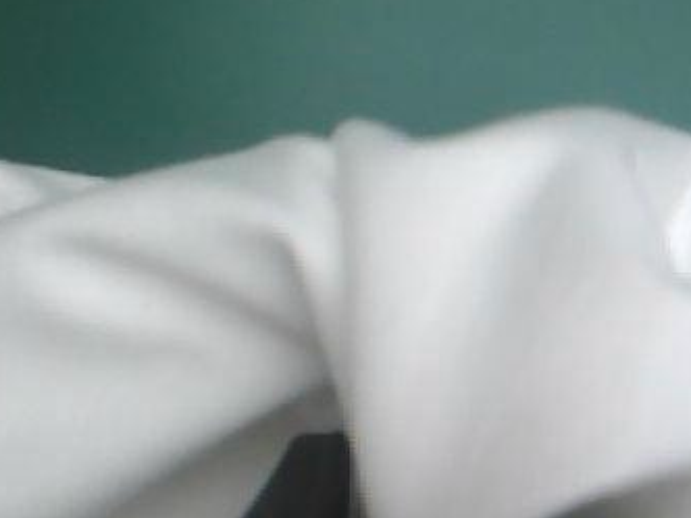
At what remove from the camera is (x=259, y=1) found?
18.3 cm

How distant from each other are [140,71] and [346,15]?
0.125ft

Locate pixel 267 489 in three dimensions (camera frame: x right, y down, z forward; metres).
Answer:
(-0.008, 0.023, 0.103)

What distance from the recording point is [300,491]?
102mm

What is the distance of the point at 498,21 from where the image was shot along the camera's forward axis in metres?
0.18

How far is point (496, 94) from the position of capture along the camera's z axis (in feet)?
0.59

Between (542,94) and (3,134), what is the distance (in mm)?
96

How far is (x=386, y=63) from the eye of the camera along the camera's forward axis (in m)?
0.18

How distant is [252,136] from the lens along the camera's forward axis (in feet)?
0.60

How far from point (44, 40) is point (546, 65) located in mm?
90

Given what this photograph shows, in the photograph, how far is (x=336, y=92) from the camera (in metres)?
0.18

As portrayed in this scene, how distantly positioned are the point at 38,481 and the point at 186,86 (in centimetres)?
7.7

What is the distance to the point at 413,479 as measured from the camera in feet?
0.37

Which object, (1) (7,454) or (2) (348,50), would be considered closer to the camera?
(1) (7,454)

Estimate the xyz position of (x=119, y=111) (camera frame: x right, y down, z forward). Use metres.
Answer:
(-0.040, -0.026, 0.185)

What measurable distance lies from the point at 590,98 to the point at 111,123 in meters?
0.09

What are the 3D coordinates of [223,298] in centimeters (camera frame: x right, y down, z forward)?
(-1.6, 0.5, 13.8)

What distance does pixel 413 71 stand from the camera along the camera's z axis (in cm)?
18.0
